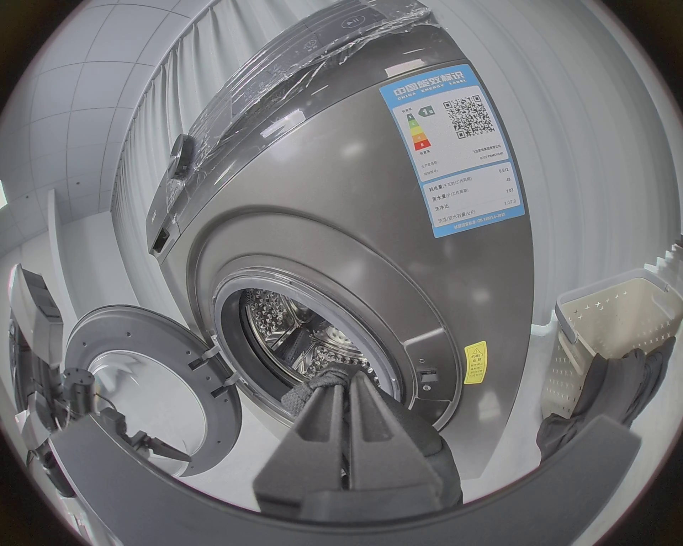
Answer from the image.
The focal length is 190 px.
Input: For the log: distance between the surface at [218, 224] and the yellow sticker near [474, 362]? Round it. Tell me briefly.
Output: 31 centimetres or so.
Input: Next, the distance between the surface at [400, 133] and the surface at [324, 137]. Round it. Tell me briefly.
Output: About 5 centimetres apart.
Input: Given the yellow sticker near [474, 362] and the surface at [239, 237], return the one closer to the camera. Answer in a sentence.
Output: The yellow sticker near [474, 362] is in front.
